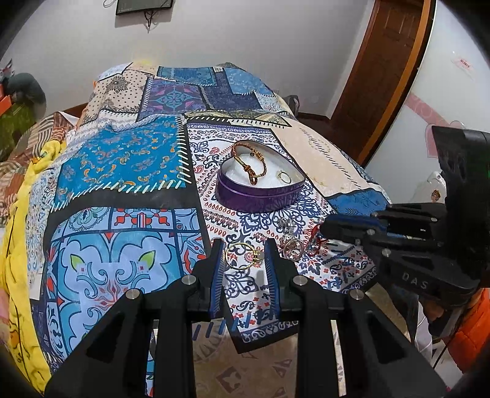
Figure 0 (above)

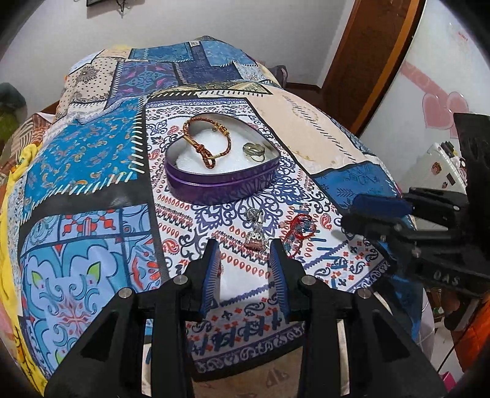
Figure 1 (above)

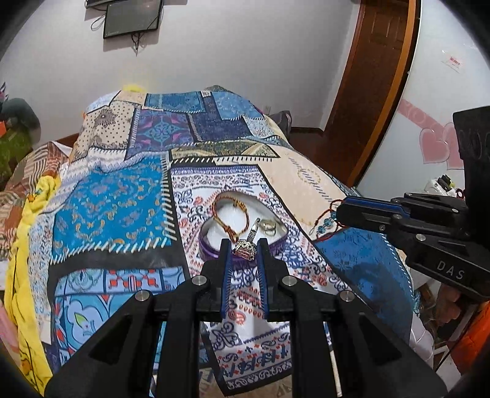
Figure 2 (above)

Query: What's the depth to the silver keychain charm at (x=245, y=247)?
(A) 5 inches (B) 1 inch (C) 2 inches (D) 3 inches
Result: (A) 5 inches
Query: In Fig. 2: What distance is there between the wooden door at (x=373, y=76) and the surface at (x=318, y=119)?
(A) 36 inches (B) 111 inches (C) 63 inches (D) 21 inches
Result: (A) 36 inches
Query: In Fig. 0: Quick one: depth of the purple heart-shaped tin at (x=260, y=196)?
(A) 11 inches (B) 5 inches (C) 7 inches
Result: (C) 7 inches
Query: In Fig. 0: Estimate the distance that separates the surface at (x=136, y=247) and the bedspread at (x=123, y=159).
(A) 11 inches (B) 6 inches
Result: (B) 6 inches
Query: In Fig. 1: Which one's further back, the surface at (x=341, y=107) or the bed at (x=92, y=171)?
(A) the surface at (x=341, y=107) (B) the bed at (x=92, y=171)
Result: (A) the surface at (x=341, y=107)
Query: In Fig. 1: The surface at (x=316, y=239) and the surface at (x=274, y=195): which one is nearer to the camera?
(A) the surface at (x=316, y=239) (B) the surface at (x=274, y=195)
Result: (A) the surface at (x=316, y=239)
